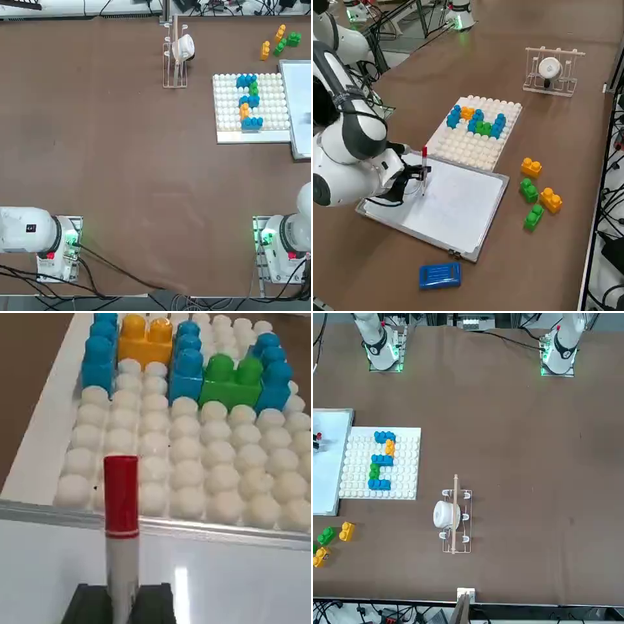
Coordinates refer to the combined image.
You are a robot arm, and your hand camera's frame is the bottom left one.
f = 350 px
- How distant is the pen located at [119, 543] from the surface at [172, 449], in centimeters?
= 20.3
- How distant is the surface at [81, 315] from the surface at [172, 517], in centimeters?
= 38.6
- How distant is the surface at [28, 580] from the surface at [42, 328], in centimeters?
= 38.7
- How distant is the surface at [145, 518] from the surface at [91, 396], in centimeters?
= 15.3
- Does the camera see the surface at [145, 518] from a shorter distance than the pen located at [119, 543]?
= no
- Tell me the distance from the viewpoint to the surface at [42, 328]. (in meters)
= 0.493
